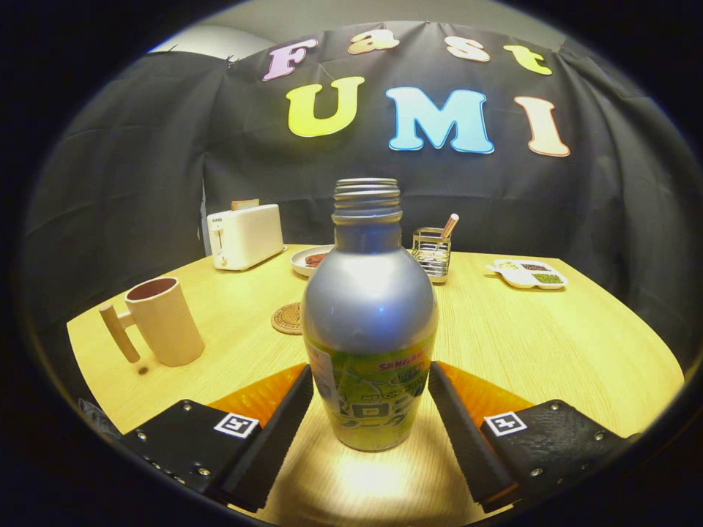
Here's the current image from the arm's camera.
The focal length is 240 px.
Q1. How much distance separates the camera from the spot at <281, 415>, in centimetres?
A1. Maybe 8.2 centimetres.

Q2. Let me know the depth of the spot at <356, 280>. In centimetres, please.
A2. About 8.7 centimetres from the camera.

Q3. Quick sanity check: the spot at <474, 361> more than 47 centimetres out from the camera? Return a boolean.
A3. False

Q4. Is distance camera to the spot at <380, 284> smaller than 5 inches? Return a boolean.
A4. True

